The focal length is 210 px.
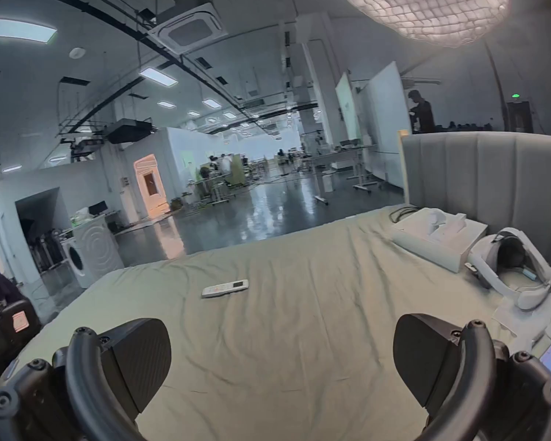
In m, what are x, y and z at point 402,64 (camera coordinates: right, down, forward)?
(4.108, -5.087, 4.707)

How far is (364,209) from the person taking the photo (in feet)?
8.209

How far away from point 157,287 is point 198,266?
8.56 inches

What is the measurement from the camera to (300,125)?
261.62 inches

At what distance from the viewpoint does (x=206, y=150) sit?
7.119 meters

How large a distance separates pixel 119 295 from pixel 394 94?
3.353m

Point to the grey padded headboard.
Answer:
[537,199]

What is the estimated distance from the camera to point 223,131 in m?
6.885

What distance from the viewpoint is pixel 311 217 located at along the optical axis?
9.015 feet

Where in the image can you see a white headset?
(515, 272)

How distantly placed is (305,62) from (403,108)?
5.171m

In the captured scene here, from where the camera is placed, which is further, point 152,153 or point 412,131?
point 152,153

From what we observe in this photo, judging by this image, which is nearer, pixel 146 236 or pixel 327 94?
pixel 146 236

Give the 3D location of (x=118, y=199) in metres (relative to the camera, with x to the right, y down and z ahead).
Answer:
(-5.618, -0.745, 6.098)

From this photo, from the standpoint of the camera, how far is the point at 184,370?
0.371 m

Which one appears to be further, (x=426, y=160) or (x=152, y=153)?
(x=152, y=153)

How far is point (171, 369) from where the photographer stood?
0.374 metres

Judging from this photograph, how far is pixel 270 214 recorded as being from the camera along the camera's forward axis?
347.5cm

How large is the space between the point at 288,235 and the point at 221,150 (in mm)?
6889
